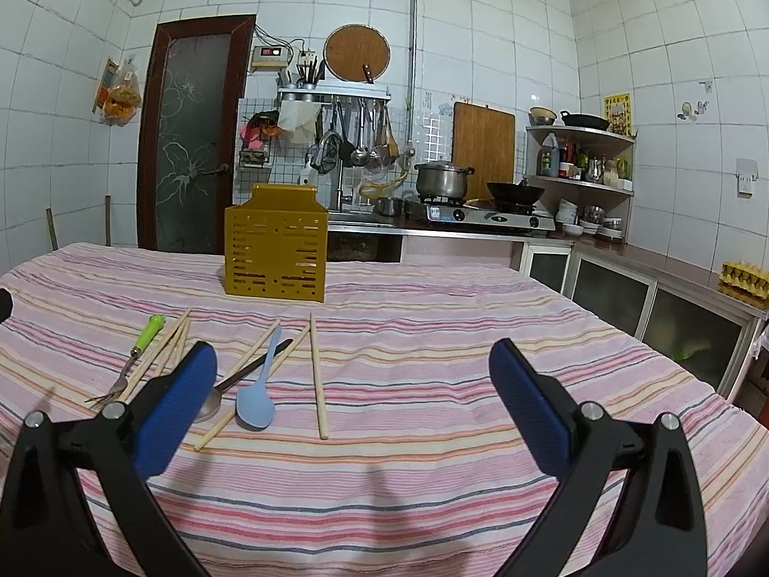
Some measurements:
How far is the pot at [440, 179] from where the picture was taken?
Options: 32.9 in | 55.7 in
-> 55.7 in
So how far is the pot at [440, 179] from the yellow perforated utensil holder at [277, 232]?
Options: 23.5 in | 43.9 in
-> 43.9 in
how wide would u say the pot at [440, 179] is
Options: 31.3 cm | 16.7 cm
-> 16.7 cm
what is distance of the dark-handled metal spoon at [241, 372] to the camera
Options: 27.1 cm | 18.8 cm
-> 27.1 cm
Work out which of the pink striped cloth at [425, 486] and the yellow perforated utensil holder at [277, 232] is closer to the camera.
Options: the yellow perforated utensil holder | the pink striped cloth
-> the pink striped cloth
